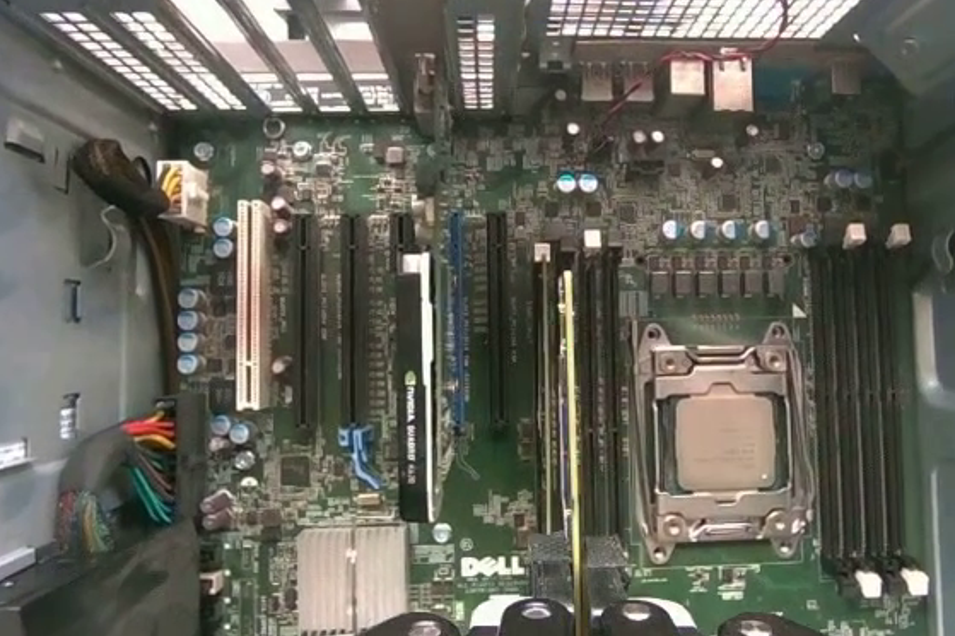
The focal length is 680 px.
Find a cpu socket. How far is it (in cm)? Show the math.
Location: (721, 460)
Opposite edges: (715, 345), (726, 541)
Size in pixels = √((726 - 715)² + (541 - 345)²) = 196 px
Actual size ≈ 8.4 cm
Depth = focal length · actual size / size in pixels = 680 · 8.4 / 196 = 29.1 cm
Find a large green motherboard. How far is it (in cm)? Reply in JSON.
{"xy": [713, 207], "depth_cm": 30.2}
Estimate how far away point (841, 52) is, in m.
0.278
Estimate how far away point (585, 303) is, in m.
0.294
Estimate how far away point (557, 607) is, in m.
0.121
